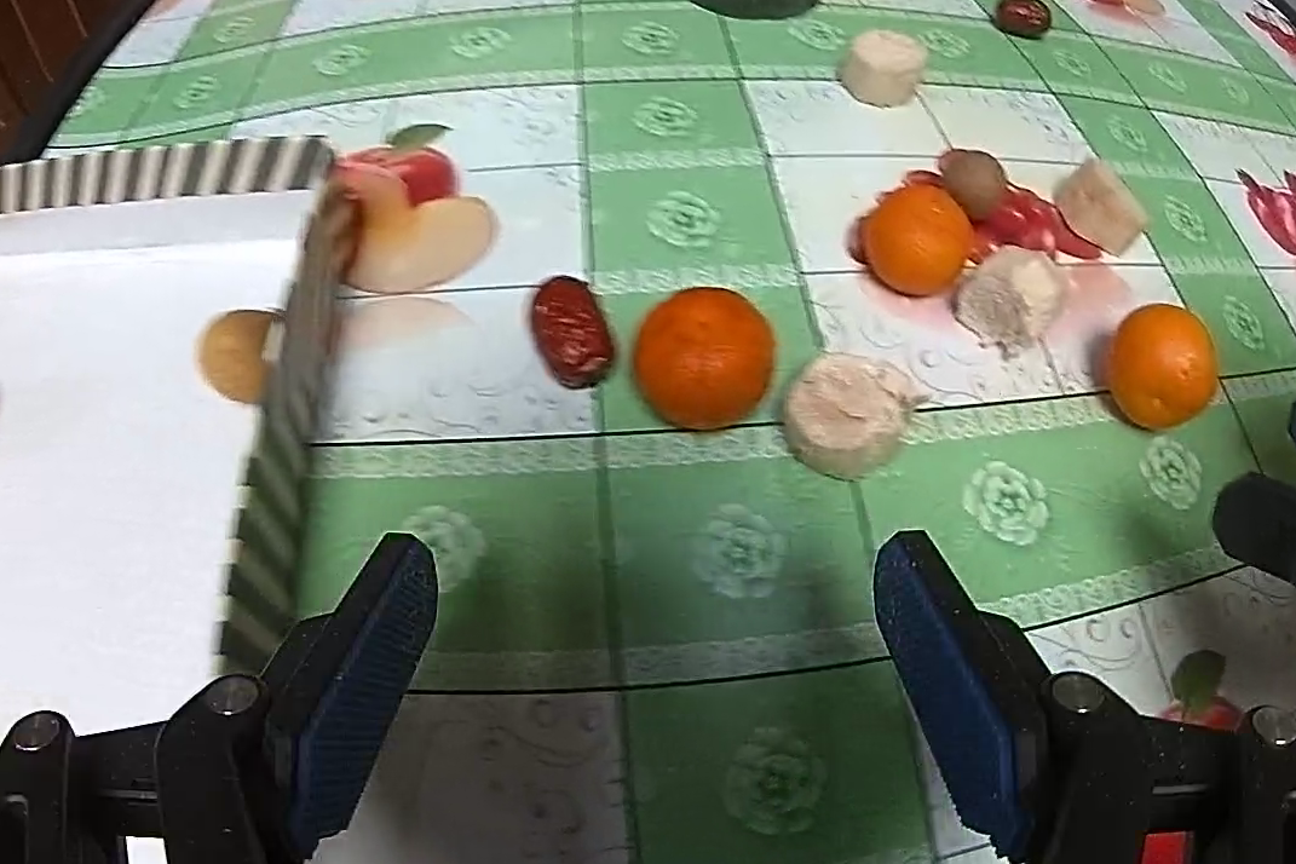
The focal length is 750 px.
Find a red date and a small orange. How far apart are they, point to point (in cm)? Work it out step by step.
Red date: at (571, 335), depth ≈ 17.3 cm
Small orange: at (706, 346), depth ≈ 15.9 cm
Offset across the image ≈ 3.0 cm
Depth offset = 17.3 - 15.9 = 1.4 cm
Total distance = sqrt(offset across the image^2 + depth offset^2) = sqrt(3.0^2 + 1.4^2) = 3.3 cm
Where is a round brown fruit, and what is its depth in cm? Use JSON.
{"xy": [1023, 13], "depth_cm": 28.5}
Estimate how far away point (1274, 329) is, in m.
0.201
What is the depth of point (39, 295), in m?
0.181
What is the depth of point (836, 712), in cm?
13.6
